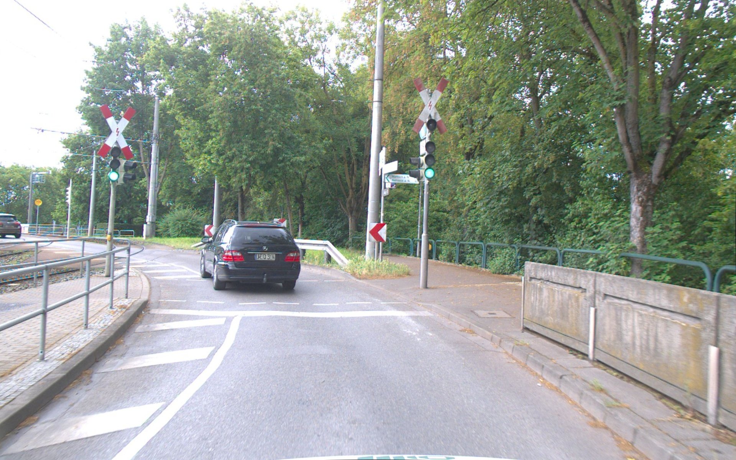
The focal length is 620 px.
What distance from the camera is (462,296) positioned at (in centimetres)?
1243

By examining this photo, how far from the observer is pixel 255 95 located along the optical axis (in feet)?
90.1

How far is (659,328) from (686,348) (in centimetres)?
41

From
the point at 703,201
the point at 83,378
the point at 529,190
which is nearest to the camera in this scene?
the point at 83,378

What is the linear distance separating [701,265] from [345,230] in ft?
106

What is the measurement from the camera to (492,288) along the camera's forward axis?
13.4m

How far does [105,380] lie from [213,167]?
23.3 m

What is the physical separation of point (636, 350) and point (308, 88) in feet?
92.0

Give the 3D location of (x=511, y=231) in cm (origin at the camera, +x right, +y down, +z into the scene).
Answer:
(419, 15, 1876)

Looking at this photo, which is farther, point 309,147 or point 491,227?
point 309,147

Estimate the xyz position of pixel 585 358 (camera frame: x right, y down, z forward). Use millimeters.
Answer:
(2263, 1350, 6638)

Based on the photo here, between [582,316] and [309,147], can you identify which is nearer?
[582,316]

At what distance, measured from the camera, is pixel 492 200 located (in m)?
18.1

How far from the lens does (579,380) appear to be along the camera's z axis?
18.8 ft

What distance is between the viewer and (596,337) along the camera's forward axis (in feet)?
21.1

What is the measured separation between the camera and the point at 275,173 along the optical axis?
95.4ft

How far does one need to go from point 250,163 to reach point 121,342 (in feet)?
66.5

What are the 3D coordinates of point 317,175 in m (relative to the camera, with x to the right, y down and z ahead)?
(-3.84, -3.28, 42.11)

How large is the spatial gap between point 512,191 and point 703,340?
12895 millimetres

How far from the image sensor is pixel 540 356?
22.2 feet

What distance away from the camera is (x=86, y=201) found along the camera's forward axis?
6647 cm

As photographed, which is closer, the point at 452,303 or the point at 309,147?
the point at 452,303

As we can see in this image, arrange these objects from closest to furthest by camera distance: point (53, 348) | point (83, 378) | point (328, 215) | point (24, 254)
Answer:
point (83, 378)
point (53, 348)
point (24, 254)
point (328, 215)
